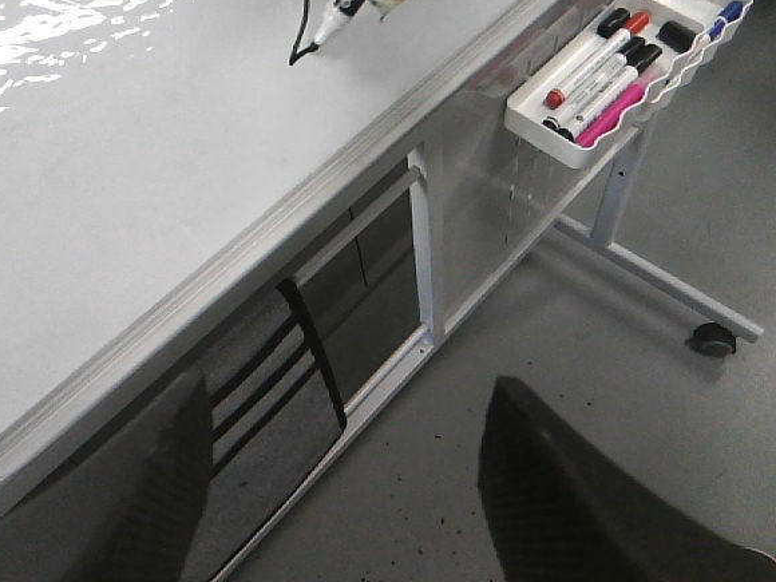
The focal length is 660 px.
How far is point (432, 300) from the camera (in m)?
0.670
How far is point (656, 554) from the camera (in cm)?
6.7
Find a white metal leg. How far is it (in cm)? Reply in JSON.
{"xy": [649, 276], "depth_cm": 115.7}
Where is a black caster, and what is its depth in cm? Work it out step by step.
Position in the image: (716, 339)
Endpoints: (706, 355), (721, 326)
Apparent size = √((721 - 706)² + (355 - 326)²) = 33 px
Real size ≈ 5.4 cm
Depth = focal length · real size / apparent size = 660 · 5.4 / 33 = 108.0 cm
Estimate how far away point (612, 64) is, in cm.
58.8
